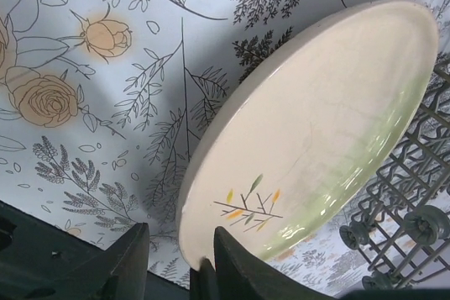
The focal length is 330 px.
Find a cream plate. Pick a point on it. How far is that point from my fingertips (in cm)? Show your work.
Where the fingertips would meet: at (178, 231), depth ≈ 14.9 cm
Cream plate: at (314, 121), depth ≈ 20.7 cm
Forward = object depth − fingertip depth = 20.7 − 14.9 = 5.8 cm
Right of the fingertips ≈ 8.5 cm
Down from the fingertips ≈ -6.2 cm
Total distance = √(forward² + right² + down²) = √(5.8² + 8.5² + (-6.2)²) = 12.0 cm
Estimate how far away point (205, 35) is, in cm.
15.2
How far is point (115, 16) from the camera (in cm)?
13.1
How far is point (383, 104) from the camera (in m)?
0.229
